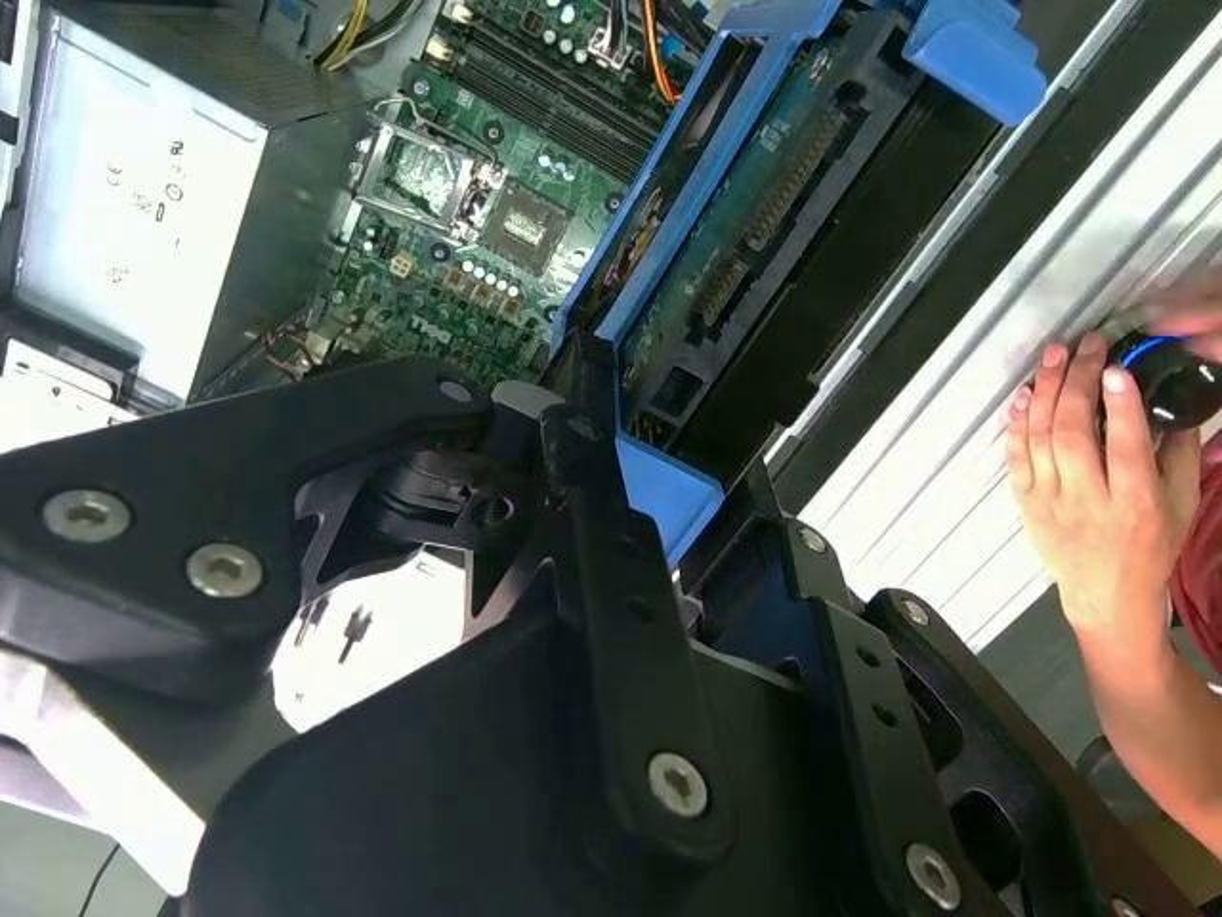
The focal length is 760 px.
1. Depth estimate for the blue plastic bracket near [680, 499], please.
Seen from the camera, the blue plastic bracket near [680, 499] lies at a depth of 12.6cm.
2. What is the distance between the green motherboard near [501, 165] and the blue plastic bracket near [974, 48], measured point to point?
Taking depth into account, the green motherboard near [501, 165] and the blue plastic bracket near [974, 48] are 34.6cm apart.
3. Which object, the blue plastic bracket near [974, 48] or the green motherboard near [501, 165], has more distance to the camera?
Of the blue plastic bracket near [974, 48] and the green motherboard near [501, 165], the more remote from the camera is the green motherboard.
